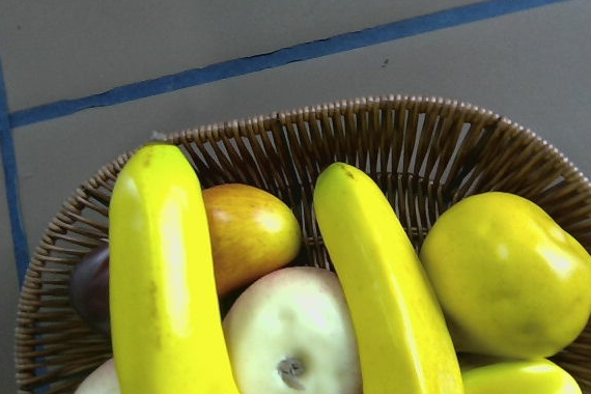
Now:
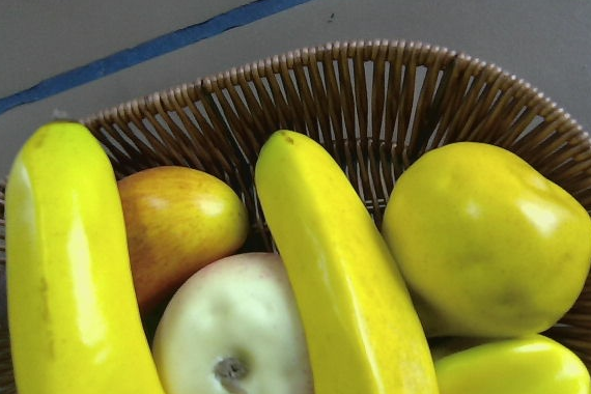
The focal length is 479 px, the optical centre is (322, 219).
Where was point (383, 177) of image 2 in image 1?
[417, 208]
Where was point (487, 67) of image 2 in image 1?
[524, 132]
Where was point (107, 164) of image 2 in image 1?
[197, 184]
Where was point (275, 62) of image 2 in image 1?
[343, 106]
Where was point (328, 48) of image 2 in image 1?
[390, 99]
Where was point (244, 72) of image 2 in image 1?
[315, 111]
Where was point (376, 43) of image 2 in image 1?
[433, 100]
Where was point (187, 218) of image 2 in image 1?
[255, 233]
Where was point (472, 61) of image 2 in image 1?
[512, 125]
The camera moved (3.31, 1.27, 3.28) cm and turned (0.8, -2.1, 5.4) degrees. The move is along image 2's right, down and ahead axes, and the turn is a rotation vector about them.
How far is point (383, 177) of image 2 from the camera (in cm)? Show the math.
In image 1: (417, 208)
Lens distortion: small
Corrected for the turn = (417, 208) rotated by (-0.8, 2.1, -5.4) degrees = (434, 205)
Parallax in x = 434 - 383 = 51 px
Pixels from centre = 434 - 322 = 112 px
Depth = (focal length * move right - pixels from centre * move ahead) / parallax = (479 * 3.31 - 112 * 3.28) / 51 = (1585.49 - 367.36) / 51 = 1218.13 / 51 = 23.9 cm
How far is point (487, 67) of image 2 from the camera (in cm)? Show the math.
In image 1: (524, 132)
Lens distortion: small
Corrected for the turn = (524, 132) rotated by (-0.8, 2.1, -5.4) degrees = (535, 118)
Parallax in y = 118 - 67 = 51 px
Pixels from centre = 118 - 219 = -101 px
Depth = (focal length * move down - pixels from centre * move ahead) / parallax = (479 * 1.27 - (-101) * 3.28) / 51 = (608.33 - (-331.28)) / 51 = 939.61 / 51 = 18.4 cm
